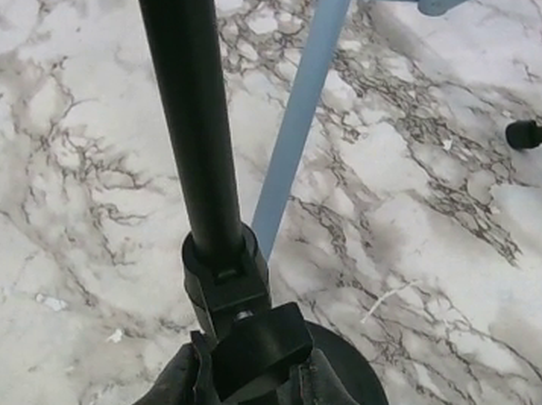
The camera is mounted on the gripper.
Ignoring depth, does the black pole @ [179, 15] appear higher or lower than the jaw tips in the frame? In the frame, the black pole @ [179, 15] appears higher than the jaw tips.
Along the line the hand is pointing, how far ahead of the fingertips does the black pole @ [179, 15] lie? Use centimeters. Roughly 0.8 centimeters ahead of the tips.
